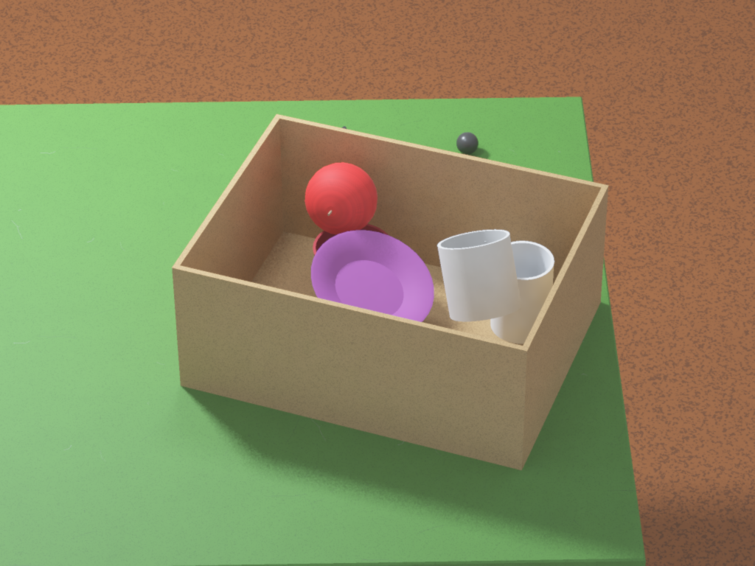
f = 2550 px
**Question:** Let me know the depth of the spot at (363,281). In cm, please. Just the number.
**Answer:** 286

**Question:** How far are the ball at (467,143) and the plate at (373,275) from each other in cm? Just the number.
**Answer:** 36

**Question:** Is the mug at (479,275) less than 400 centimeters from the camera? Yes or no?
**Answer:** Yes

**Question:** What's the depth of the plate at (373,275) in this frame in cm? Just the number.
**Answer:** 287

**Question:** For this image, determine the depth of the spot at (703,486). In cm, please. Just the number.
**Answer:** 361

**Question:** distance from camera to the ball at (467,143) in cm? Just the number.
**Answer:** 317

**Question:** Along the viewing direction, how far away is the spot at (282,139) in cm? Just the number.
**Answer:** 297

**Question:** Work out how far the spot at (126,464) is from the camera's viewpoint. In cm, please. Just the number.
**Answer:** 275

